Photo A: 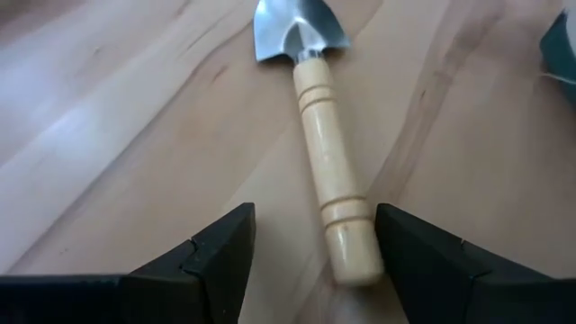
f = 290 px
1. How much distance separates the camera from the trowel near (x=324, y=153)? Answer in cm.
Its depth is about 11.8 centimetres.
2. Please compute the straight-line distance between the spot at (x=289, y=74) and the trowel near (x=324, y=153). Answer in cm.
Just about 5.7 centimetres.
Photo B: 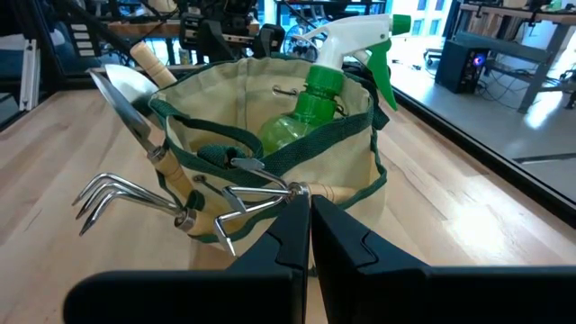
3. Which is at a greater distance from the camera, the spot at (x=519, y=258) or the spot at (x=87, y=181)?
It's the spot at (x=87, y=181).
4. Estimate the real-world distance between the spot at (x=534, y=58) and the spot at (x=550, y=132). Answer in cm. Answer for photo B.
Roughly 68.1 centimetres.
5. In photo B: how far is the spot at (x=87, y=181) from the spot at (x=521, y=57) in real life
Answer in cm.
It comes to 351.8 centimetres.
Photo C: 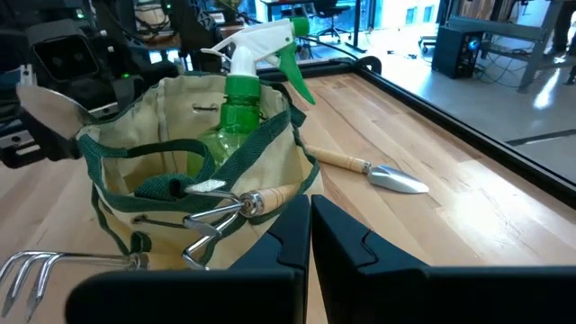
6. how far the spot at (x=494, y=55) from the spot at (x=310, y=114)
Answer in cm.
approx 353.5 centimetres
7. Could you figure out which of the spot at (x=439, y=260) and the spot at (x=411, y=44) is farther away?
The spot at (x=411, y=44) is farther.
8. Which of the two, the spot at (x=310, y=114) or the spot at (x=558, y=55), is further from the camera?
The spot at (x=558, y=55) is further away.
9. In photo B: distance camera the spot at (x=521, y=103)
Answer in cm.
Looks like 281.7 centimetres.
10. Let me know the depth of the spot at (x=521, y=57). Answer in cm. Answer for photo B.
It's 269.7 centimetres away.
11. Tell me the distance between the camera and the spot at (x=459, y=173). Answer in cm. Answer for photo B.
It's about 40.3 centimetres away.
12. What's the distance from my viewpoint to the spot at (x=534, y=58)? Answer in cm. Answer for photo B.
Depth: 259.4 centimetres.
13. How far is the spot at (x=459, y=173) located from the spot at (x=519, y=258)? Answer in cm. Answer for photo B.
Roughly 14.3 centimetres in a straight line.
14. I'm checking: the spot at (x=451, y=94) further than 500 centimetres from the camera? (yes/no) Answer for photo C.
no
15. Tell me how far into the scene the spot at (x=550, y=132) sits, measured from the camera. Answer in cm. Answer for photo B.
249.1 centimetres, roughly.
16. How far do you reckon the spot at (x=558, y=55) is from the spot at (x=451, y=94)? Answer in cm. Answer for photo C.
Roughly 105.1 centimetres in a straight line.
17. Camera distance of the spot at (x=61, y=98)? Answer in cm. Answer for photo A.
About 14.8 centimetres.
